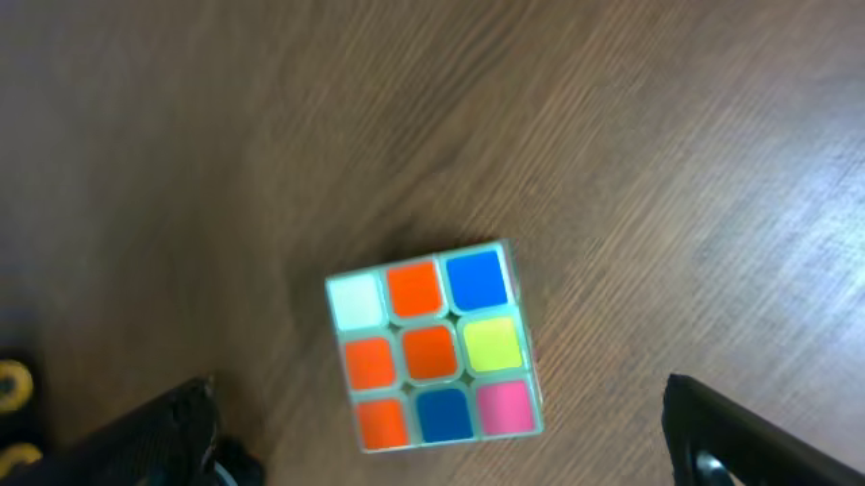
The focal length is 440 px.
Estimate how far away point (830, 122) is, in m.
0.153
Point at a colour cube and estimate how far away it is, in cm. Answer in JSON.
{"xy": [434, 342], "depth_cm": 12.8}
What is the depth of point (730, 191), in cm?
16.1
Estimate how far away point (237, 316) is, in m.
0.206
